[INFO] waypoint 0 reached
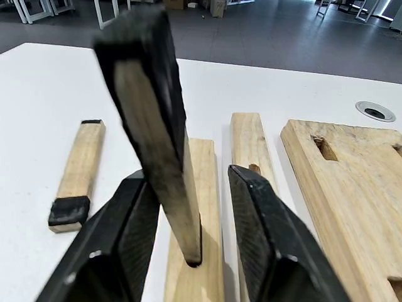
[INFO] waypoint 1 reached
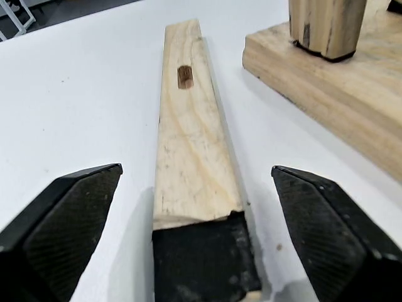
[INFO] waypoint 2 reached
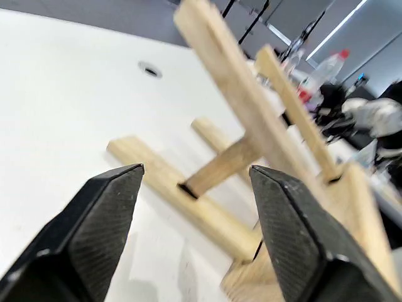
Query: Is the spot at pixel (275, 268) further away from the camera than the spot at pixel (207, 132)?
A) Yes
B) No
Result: B
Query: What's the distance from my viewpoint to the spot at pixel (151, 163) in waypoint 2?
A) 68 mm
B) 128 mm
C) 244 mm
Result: C
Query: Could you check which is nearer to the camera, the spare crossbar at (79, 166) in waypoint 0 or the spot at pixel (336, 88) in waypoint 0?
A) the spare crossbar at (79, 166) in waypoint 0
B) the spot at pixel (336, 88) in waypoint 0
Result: A
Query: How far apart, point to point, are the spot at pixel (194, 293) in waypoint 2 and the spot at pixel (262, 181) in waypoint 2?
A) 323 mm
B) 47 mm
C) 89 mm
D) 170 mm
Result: D
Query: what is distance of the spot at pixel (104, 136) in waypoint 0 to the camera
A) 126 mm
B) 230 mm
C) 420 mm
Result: B
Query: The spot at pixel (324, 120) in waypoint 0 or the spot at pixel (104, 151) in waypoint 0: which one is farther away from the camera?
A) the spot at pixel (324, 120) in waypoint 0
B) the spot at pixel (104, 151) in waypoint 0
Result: A
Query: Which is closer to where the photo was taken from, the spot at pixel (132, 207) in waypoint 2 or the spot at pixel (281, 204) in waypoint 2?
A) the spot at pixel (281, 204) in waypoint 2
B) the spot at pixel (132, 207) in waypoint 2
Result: A
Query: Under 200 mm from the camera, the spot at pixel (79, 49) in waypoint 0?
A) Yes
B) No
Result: B
